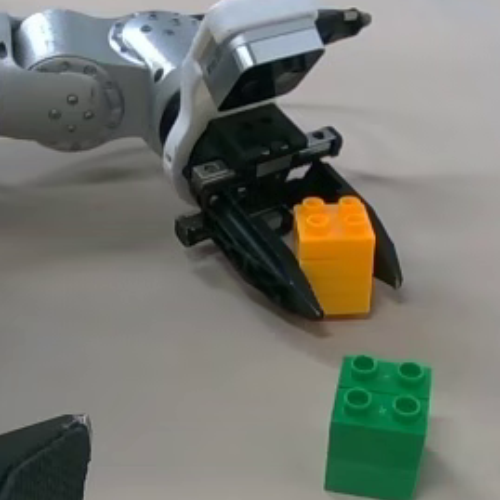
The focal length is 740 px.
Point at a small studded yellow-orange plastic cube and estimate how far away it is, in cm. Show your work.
Pixel: (335, 236)
Endpoints: (334, 205), (334, 315)
Size in the image = 315 - 205 = 110 px
Real size ~ 4.6 cm
Depth = focal length * real size / size in the image = 740 * 4.6 / 110 = 30.9 cm
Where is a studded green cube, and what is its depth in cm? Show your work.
Pixel: (380, 404)
Endpoints: (368, 495), (389, 361)
Size in the image = sqrt((389 - 368)**2 + (495 - 361)**2) = 136 px
Real size ~ 4.6 cm
Depth = focal length * real size / size in the image = 740 * 4.6 / 136 = 25.0 cm
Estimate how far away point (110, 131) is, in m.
0.368
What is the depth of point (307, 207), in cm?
30.8
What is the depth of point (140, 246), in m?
0.360
